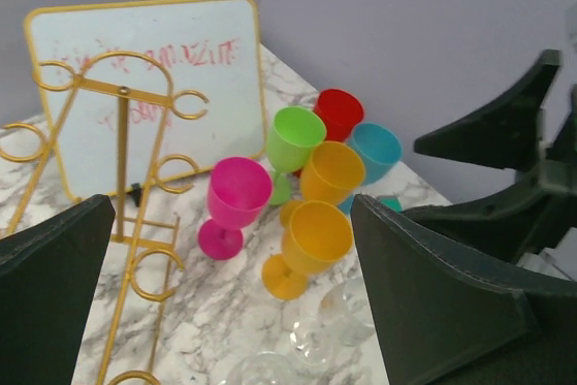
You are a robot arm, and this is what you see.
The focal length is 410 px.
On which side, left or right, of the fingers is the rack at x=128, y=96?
The answer is left.

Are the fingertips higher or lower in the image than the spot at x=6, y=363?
In the image, the fingertips appear higher than the spot at x=6, y=363.

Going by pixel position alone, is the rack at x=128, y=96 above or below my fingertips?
In the photo, the rack at x=128, y=96 is above the fingertips.

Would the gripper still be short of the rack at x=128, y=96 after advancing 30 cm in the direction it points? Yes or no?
No.

